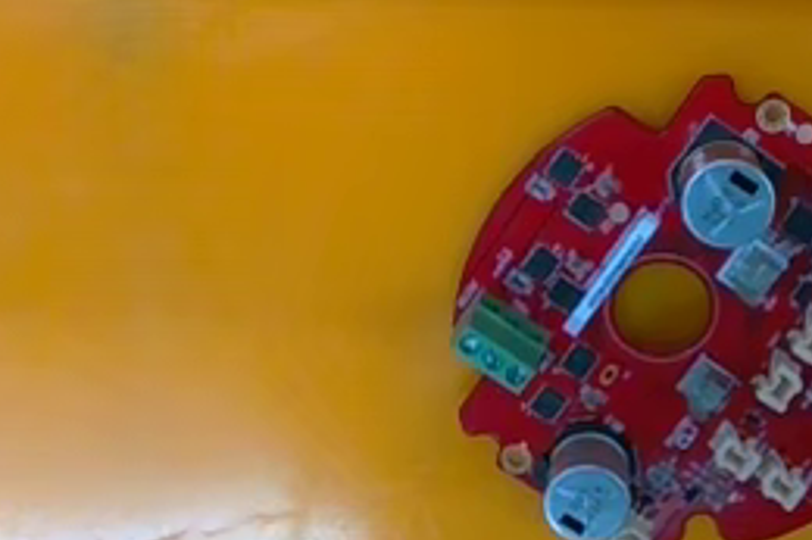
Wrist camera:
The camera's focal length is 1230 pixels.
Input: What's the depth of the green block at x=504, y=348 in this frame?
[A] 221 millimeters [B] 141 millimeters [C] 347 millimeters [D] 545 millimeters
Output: A
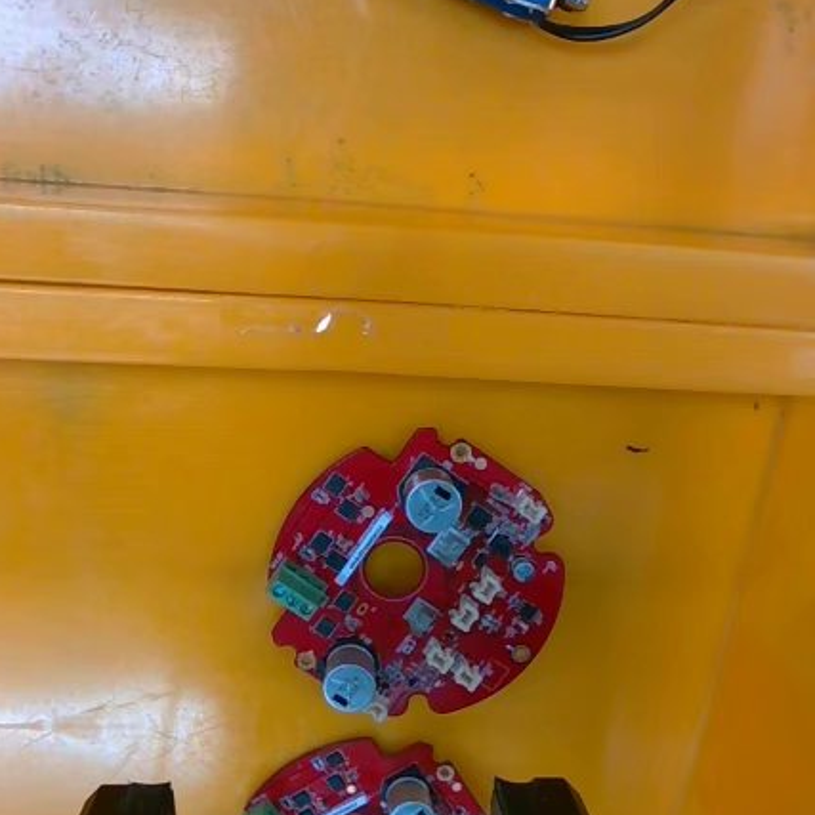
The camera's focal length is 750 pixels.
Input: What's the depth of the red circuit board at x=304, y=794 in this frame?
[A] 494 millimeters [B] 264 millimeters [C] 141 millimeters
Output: B
